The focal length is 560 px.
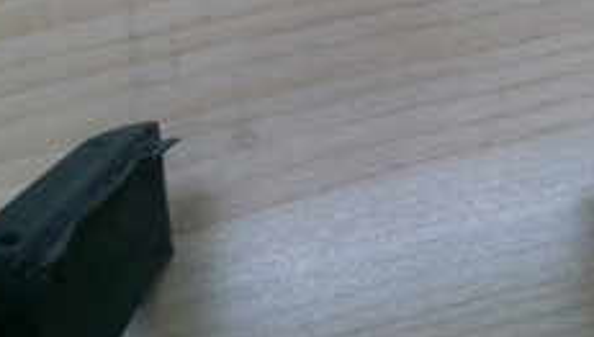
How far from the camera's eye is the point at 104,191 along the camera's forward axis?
0.244ft

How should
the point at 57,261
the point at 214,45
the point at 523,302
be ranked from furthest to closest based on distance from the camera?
the point at 214,45 → the point at 523,302 → the point at 57,261

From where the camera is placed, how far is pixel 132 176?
8.0 cm

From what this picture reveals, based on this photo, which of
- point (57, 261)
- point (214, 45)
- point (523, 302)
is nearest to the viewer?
point (57, 261)

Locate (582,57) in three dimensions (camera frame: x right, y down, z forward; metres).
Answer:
(0.062, -0.024, 0.115)

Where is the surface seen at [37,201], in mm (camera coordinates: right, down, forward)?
(-31, 4, 71)

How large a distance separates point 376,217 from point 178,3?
2.67 inches

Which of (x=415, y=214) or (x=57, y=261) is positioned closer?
(x=57, y=261)

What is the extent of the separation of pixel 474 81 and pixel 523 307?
4.7 cm

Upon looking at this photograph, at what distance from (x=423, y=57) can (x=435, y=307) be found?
5.2 centimetres

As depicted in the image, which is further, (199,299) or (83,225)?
(199,299)

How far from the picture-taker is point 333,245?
0.351ft

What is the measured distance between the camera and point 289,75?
0.12 metres

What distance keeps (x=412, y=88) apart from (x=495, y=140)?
20 millimetres

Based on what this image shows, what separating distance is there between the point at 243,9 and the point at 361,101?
3.6cm

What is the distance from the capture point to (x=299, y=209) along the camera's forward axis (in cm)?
11.0

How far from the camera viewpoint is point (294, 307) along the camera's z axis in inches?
4.08

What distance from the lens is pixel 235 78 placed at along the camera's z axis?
0.12m

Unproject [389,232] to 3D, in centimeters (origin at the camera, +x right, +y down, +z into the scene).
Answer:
(1.8, 1.2, 10.7)

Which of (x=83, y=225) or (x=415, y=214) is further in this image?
(x=415, y=214)

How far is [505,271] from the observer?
102 mm

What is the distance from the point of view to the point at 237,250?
0.11 metres

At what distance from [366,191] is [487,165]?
2.5cm
